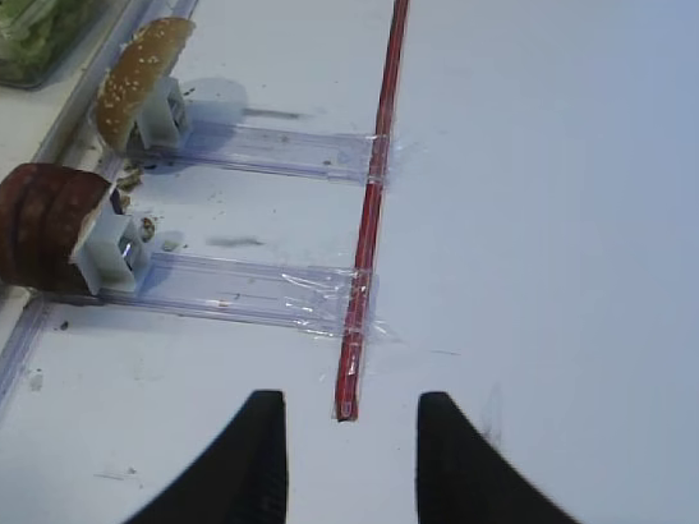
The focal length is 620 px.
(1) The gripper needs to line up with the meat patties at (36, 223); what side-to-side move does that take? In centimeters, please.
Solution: 14.5 centimeters left
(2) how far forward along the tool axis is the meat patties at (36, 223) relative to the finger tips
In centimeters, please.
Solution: Approximately 18.0 centimeters
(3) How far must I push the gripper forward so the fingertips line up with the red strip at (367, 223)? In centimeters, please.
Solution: Approximately 25.3 centimeters
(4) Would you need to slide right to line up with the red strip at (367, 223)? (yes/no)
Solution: Yes
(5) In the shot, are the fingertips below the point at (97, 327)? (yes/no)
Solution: Yes
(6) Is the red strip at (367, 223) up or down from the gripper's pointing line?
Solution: Down
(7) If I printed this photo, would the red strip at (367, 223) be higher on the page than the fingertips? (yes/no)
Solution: Yes
